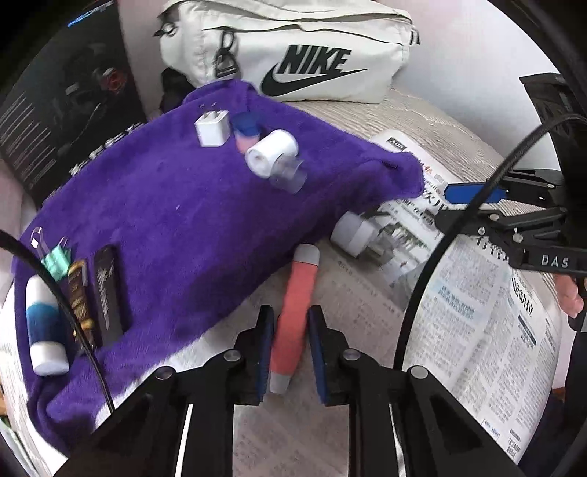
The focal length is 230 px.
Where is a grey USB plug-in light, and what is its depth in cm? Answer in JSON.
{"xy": [354, 233], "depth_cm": 13.2}
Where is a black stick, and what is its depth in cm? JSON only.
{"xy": [106, 297], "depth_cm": 11.1}
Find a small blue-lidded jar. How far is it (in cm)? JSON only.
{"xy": [245, 128], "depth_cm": 16.0}
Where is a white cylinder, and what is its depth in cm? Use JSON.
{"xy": [270, 152], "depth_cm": 15.3}
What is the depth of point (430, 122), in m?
0.27
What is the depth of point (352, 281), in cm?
13.9
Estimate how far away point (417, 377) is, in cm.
6.2
